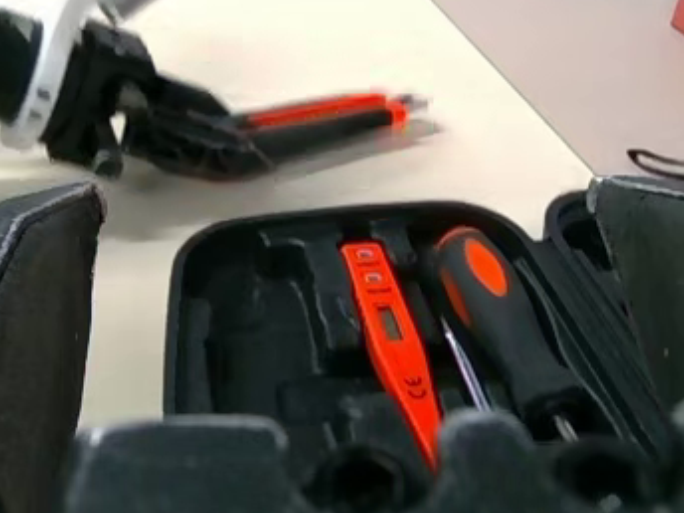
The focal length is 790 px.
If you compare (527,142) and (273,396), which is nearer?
(273,396)

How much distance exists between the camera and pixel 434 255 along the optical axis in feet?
1.059

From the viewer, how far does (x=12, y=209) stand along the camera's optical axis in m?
0.078

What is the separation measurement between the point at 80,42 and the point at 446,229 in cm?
17.5

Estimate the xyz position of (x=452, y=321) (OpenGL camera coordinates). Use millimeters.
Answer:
(41, -23, -297)

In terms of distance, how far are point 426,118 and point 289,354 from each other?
220 mm

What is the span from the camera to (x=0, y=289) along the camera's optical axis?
0.066 metres

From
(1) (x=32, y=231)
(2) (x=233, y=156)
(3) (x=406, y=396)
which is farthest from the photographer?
(2) (x=233, y=156)

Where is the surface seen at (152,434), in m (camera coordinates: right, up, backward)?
(-0.012, -0.012, -0.052)

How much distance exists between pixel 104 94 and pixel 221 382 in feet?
0.479

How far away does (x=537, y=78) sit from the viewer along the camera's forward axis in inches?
20.53

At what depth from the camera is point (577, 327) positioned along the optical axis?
0.287 metres

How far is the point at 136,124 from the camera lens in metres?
0.352

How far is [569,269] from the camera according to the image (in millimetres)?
309

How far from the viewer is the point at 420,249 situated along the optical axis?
0.333m

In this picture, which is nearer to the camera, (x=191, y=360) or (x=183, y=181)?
(x=191, y=360)

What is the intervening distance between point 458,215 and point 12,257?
28.0cm

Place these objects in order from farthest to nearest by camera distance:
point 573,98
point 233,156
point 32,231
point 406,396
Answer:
point 573,98 → point 233,156 → point 406,396 → point 32,231

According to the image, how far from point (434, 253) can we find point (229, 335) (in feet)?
0.296

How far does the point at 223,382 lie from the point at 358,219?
9.3cm

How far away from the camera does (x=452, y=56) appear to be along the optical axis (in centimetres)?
53.9

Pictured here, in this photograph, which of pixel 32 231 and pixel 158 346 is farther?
pixel 158 346

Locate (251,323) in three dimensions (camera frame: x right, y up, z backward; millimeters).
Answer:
(-34, -25, -301)
